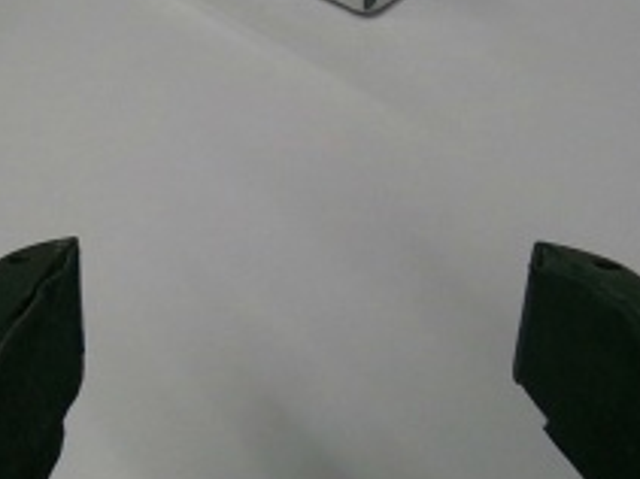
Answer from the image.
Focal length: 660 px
Input: Give me the range from the camera to point (219, 241). Measure in cm.
Output: around 20.3 cm
Input: Give me the range from the camera to point (526, 356). Measure in cm.
Output: around 9.9 cm
Input: Give me the range from the camera to point (407, 71). Measure in cm.
Output: around 24.3 cm
